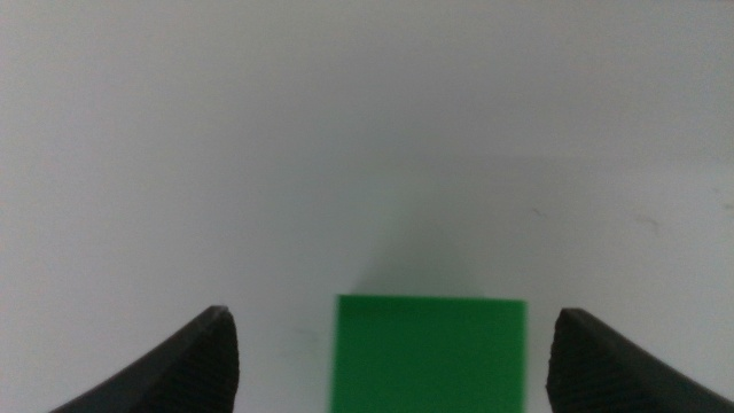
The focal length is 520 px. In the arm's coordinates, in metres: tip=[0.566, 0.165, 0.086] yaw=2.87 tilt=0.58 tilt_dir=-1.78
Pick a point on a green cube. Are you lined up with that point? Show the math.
Green cube: pixel (430, 352)
Spot straight below the gripper: (394, 339)
Gap right in the image ≈ 0.010 m
Gap up in the image ≈ -0.003 m
Image right, in the arm's axes = (cos(yaw), sin(yaw)) = (cos(2.87), sin(2.87)) = (-0.963, 0.268)
Image up, in the arm's axes = (-sin(yaw), cos(yaw)) = (-0.268, -0.963)
Move = gap right * image right + gap up * image up = 0.010 * (-0.963, 0.268) + (-0.003) * (-0.268, -0.963) = (-0.009, 0.006) m
Goal = tip + move = (0.566, 0.165) + (-0.009, 0.006) = (0.557, 0.171) m
Distance to move = sqrt((-0.009)^2 + 0.006^2) = 0.011 m
Lined up (within 0.02 m)? 0.011 < 0.02, so yes
